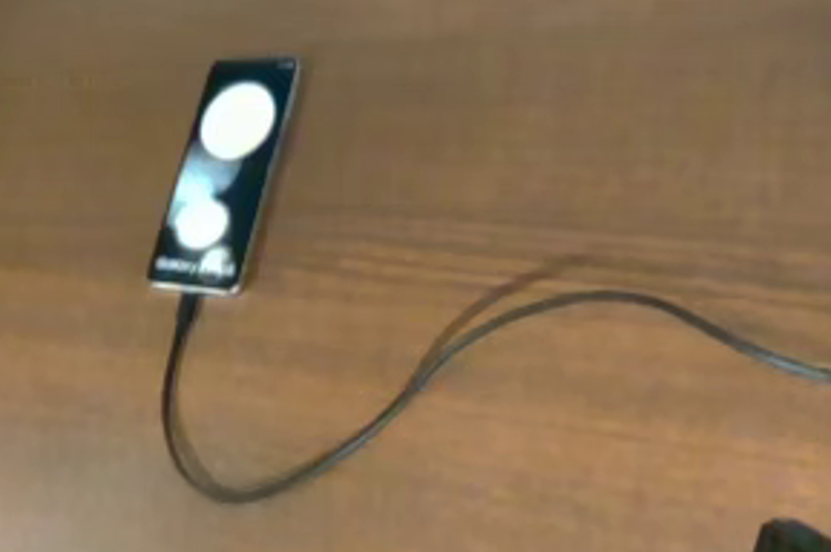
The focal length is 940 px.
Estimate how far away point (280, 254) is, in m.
0.573
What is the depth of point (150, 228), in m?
0.628
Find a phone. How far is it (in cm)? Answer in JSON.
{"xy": [240, 127], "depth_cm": 62.2}
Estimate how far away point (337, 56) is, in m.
0.618
